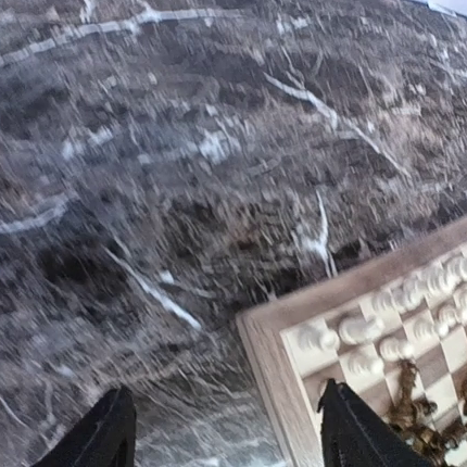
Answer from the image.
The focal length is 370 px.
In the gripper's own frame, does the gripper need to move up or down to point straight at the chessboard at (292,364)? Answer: down
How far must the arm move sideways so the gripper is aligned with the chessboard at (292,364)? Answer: right: 4.5 centimetres
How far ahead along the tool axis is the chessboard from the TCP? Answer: ~10.6 centimetres
